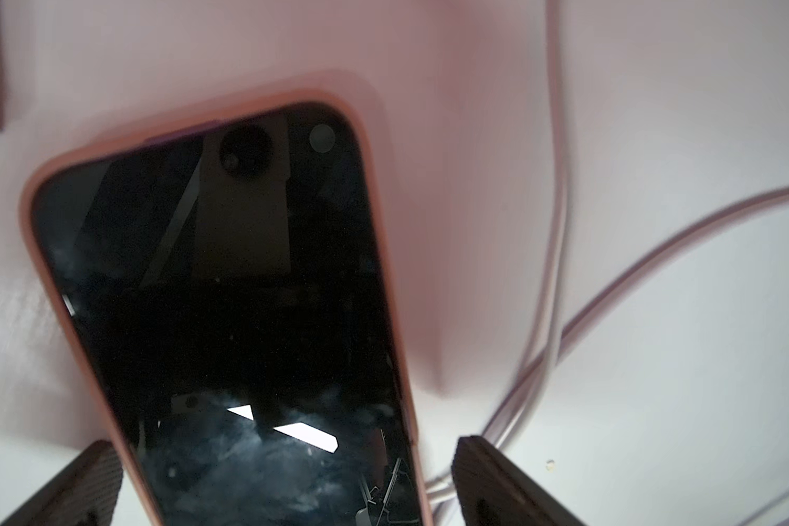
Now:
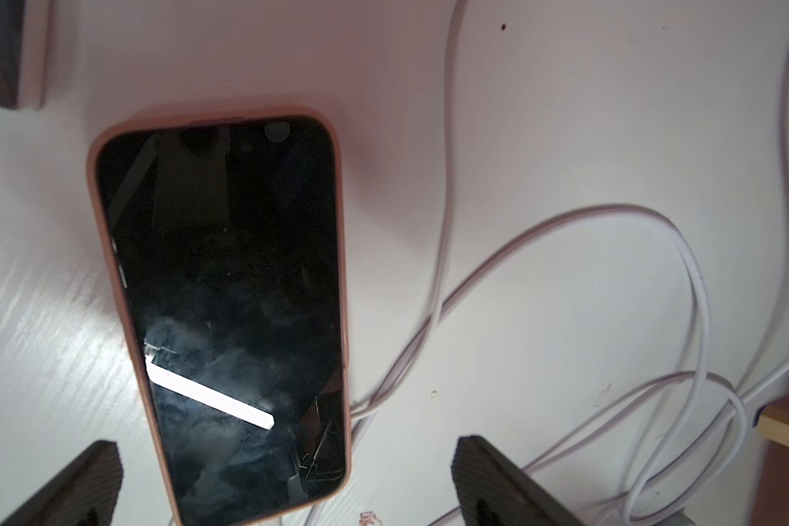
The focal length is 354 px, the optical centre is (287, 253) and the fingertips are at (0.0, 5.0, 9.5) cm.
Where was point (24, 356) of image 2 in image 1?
[15, 437]
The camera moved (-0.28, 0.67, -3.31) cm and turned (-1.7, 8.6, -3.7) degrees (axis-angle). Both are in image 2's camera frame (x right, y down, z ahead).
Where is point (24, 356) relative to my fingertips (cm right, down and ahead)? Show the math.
In image 1: (15, 437)
Lens distortion: small
With the camera's turn undone = (15, 437) rotated by (1.7, -8.6, 3.7) degrees = (-89, 427)
Shift in x = -89 − 24 = -113 px
Pixels from centre = -89 − 287 = -376 px
Depth = (focal length × move right − pixels from centre × move ahead) ÷ shift = (354 × (-0.28) − (-376) × (-3.31)) ÷ (-113) = (-99.12 − 1244.56) ÷ (-113) = -1343.68 ÷ (-113) = 11.9 cm
Right of the camera ≈ -8.9 cm
Down from the camera ≈ 3.2 cm
From the fingertips = (right, down, depth) − fingertips = (-8.9, 3.2, 11.9) − (0.0, 5.0, 9.5) = (-8.9, -1.8, 2.4) cm
If I closed now, would that point be between the fingertips? no
